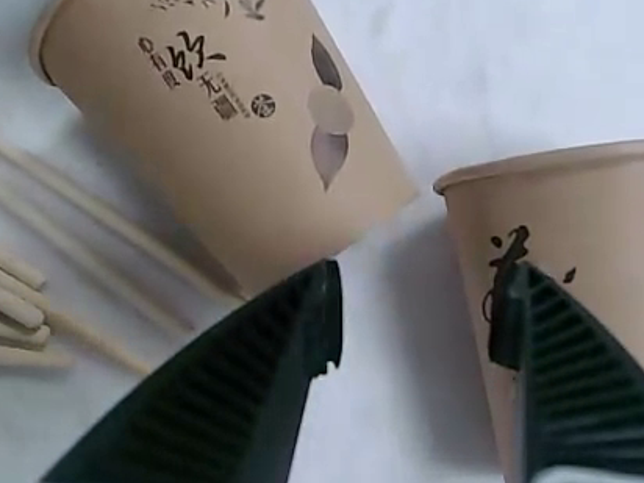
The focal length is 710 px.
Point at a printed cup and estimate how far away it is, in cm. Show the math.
Pixel: (203, 60)
Edge pixels: (122, 152), (331, 39)
Size in the image = sqrt((331 - 122)^2 + (152 - 39)^2) = 238 px
Real size: about 5.6 cm
Depth = focal length * real size / size in the image = 710 * 5.6 / 238 = 16.7 cm
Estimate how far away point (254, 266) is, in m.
0.166
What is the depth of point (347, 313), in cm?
21.4
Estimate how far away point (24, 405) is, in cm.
19.7
